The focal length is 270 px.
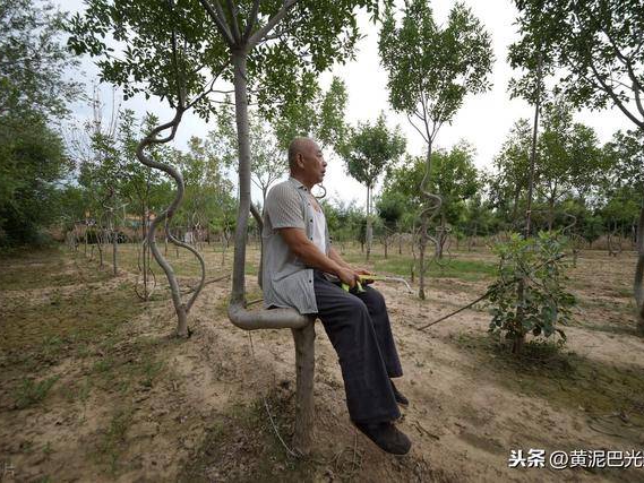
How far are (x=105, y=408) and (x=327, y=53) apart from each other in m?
4.77

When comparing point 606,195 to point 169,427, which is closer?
point 169,427

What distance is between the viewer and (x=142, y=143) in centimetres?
374

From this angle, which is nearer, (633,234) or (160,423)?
(160,423)

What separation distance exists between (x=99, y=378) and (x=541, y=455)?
483 centimetres

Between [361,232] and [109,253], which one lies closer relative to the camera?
[109,253]

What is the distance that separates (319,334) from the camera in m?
4.91

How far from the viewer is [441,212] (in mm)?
17420

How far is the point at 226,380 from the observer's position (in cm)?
326

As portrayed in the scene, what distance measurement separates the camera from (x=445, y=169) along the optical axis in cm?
1589

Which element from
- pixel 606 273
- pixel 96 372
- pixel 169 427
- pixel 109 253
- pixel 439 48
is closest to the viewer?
pixel 169 427

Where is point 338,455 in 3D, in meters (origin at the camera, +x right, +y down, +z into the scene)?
(0.13, 1.74, 2.17)

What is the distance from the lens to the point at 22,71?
24.7 feet

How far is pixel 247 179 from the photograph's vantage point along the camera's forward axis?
2233 mm

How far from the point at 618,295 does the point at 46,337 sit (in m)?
13.7

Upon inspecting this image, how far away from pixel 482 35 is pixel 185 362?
948 cm

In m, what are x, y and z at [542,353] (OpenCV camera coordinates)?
(3.25, 1.66, 4.05)

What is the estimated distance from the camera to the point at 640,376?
11.8ft

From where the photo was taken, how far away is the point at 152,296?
716cm

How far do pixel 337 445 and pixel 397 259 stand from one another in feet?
56.8

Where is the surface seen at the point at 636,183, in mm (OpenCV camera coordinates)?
(20487, -3765, 18086)

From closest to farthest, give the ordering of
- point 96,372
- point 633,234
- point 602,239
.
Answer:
point 96,372 → point 633,234 → point 602,239

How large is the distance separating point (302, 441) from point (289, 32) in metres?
4.28
